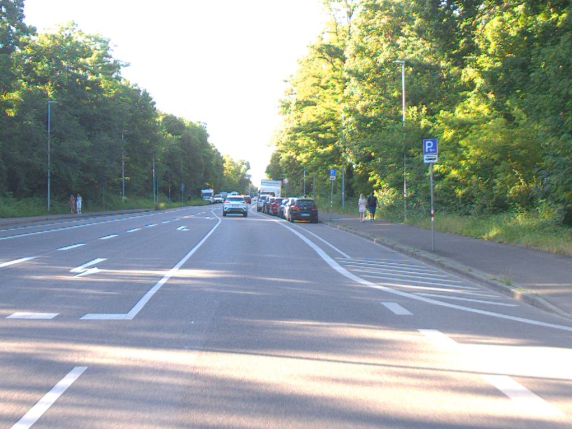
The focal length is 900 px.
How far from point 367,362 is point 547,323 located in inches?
160

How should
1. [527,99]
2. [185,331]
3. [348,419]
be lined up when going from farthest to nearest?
1. [527,99]
2. [185,331]
3. [348,419]

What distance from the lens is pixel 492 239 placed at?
31.0 m

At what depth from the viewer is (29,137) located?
7442cm

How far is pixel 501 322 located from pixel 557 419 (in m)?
5.39

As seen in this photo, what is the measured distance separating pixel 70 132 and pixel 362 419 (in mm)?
73231

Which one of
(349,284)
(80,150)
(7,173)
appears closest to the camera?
(349,284)

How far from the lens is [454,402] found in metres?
6.94

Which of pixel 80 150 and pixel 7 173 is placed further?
pixel 80 150

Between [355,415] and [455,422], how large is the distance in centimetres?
71

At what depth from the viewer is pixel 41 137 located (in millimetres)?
70933

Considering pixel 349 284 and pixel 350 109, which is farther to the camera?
pixel 350 109

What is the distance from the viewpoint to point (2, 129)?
71.3 metres

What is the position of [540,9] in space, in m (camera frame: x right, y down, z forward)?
(6.80, -5.21, 24.09)

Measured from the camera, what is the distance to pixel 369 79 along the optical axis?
6547 centimetres

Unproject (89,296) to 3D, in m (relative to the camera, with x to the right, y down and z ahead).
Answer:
(-2.98, 1.18, 13.75)

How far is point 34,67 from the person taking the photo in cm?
7880

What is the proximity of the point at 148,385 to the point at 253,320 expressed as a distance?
3840mm

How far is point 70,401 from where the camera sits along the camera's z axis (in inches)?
267

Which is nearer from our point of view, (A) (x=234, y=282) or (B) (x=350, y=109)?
(A) (x=234, y=282)

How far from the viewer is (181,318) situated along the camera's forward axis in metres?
11.3

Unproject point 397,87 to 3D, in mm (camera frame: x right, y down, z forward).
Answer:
(6886, -7490, 55846)

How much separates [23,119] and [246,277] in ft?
191
